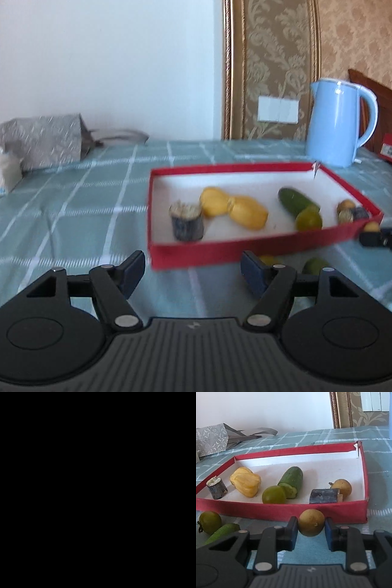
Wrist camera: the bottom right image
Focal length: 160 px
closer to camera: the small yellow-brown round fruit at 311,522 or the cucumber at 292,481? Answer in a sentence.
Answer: When the small yellow-brown round fruit at 311,522 and the cucumber at 292,481 are compared by distance to the camera, the closer is the small yellow-brown round fruit.
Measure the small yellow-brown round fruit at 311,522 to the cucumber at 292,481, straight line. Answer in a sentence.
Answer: Between the small yellow-brown round fruit at 311,522 and the cucumber at 292,481, the distance is 0.118 meters.
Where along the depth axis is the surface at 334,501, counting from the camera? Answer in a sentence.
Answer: The z-distance from the camera to the surface at 334,501 is 0.175 meters.
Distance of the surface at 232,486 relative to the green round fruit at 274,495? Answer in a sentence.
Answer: distance from the green round fruit at 274,495 to the surface at 232,486 is roughly 0.149 meters
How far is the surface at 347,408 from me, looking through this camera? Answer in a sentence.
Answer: The camera is separated from the surface at 347,408 by 0.597 meters.
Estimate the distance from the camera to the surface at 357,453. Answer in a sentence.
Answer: Along the camera's viewing axis, the surface at 357,453 is 0.308 meters out.
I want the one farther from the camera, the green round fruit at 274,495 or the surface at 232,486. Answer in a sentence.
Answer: Checking the green round fruit at 274,495 against the surface at 232,486, the farther from the camera turns out to be the surface at 232,486.
